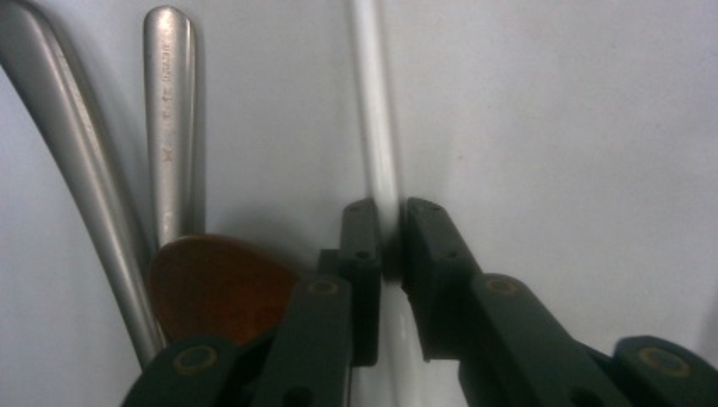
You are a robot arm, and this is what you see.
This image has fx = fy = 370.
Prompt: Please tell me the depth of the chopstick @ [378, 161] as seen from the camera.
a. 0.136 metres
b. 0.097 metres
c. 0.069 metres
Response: b

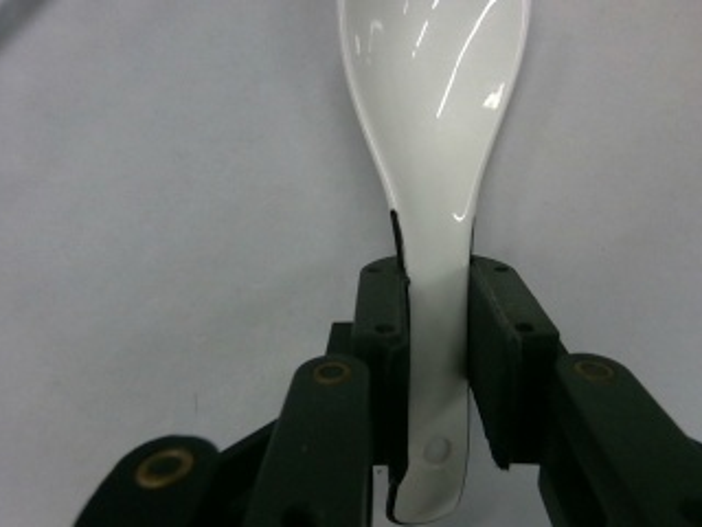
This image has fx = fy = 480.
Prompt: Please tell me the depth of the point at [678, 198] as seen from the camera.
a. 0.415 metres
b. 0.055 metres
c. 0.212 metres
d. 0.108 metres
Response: d

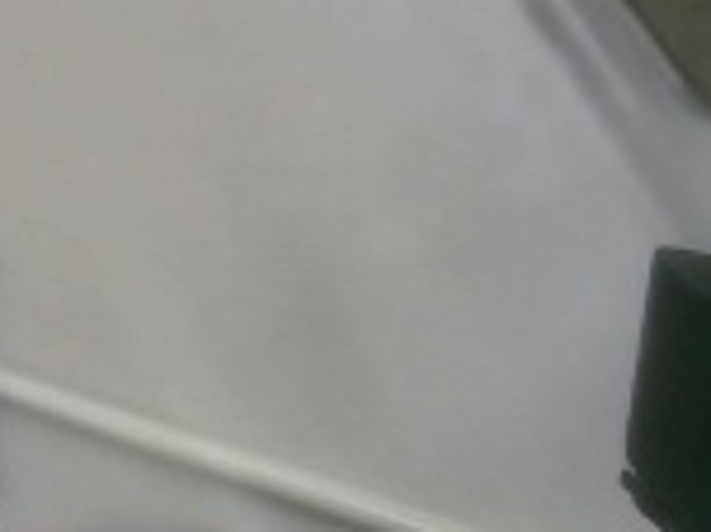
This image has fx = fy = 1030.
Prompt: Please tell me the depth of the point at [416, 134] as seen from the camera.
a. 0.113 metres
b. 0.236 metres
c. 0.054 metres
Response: b

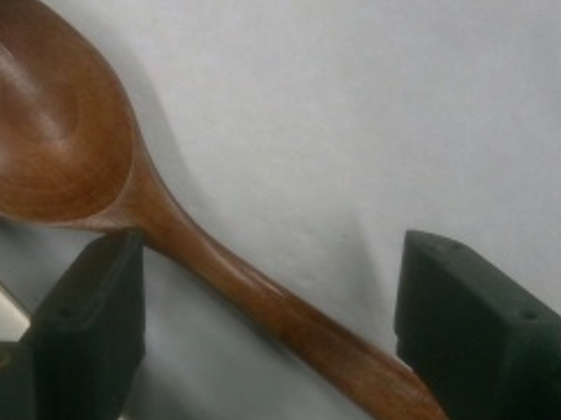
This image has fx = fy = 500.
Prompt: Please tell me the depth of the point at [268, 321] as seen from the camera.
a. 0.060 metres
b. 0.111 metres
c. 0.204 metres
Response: b

